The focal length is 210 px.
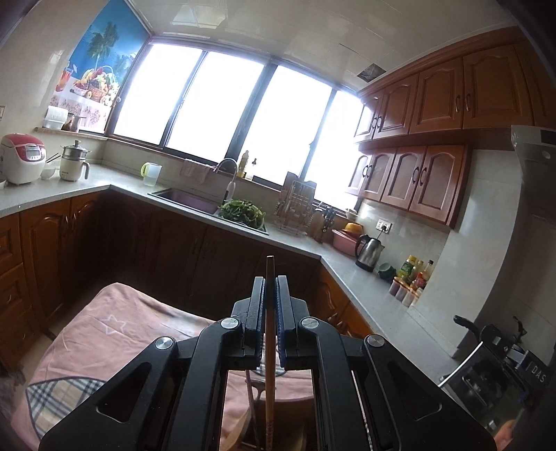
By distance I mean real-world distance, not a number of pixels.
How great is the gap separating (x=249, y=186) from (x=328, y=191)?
0.775 m

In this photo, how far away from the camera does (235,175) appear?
1.572 meters

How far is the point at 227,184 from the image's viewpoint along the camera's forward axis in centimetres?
166.2

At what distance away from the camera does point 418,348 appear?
0.528m

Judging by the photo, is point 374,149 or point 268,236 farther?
point 374,149

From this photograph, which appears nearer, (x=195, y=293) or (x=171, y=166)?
(x=195, y=293)

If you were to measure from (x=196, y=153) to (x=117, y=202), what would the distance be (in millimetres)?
919

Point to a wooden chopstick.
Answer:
(269, 347)

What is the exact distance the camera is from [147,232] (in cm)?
116.7

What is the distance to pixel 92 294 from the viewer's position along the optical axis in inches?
41.71

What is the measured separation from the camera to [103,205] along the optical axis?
1.056 m

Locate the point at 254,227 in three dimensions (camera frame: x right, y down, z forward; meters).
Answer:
(-0.084, 0.001, 1.384)

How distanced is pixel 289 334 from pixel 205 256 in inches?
48.65

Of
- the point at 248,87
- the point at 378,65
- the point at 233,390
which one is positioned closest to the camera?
the point at 233,390

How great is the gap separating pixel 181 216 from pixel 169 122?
44.15 inches

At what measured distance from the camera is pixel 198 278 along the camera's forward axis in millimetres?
1281

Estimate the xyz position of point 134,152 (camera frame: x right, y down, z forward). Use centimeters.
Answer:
(-116.9, -65.8, 154.0)

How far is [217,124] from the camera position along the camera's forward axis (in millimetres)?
1755
